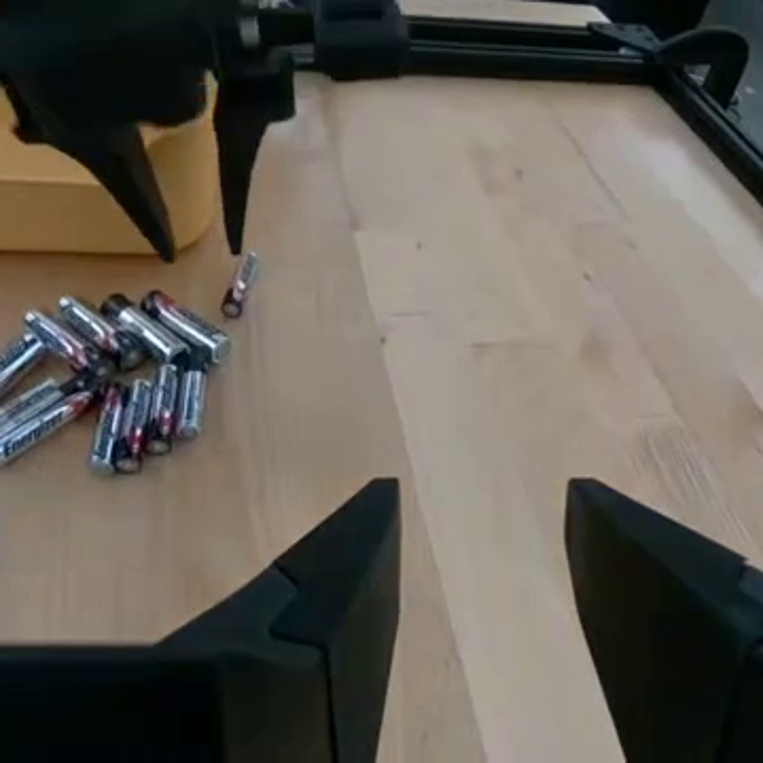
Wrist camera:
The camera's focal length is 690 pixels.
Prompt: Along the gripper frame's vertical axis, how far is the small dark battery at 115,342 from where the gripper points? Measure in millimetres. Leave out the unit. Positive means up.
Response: -32

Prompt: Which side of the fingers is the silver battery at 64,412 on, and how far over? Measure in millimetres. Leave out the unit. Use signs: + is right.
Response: -155

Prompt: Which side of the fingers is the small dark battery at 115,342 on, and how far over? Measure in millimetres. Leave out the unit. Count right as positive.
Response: -145

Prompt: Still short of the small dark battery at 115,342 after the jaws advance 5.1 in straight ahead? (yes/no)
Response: yes

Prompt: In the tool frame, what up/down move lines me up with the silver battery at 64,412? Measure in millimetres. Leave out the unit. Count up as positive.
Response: -51

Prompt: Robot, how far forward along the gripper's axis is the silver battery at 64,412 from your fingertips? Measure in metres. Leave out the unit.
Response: 0.162

